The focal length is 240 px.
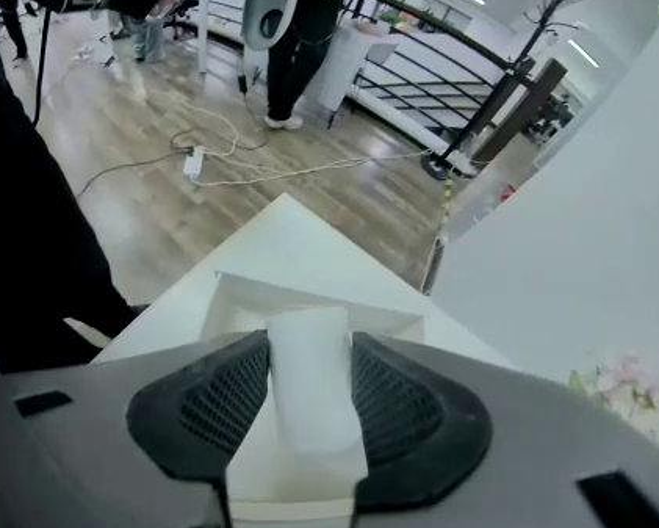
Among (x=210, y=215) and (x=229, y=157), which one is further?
(x=229, y=157)

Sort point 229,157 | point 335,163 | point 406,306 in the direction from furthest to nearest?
point 335,163 → point 229,157 → point 406,306

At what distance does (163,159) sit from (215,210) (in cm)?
51.4

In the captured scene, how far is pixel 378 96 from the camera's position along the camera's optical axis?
2.140m

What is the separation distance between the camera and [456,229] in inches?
54.43

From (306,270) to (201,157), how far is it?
52.22 inches

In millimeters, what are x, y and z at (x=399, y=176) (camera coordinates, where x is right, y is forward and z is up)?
(558, 1715, 664)

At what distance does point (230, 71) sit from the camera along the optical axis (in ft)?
5.445

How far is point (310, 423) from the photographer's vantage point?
0.111 meters

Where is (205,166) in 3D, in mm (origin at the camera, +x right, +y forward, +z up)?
(-719, 1175, 545)

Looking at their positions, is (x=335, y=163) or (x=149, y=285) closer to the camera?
(x=149, y=285)

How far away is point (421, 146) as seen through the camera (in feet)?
6.748

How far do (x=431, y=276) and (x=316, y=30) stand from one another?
1.506m

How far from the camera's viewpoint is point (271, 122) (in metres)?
1.452

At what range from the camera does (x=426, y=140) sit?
78.99 inches

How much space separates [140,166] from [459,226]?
6.399 ft

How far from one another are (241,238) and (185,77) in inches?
89.88

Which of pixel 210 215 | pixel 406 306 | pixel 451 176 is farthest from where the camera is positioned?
pixel 451 176

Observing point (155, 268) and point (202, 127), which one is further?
point (202, 127)

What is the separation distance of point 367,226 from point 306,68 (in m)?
1.027

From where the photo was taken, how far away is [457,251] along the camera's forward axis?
119.4cm

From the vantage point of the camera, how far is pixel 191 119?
4.198 ft

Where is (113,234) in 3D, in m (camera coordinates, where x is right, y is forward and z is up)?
(-1.026, 0.865, 0.097)
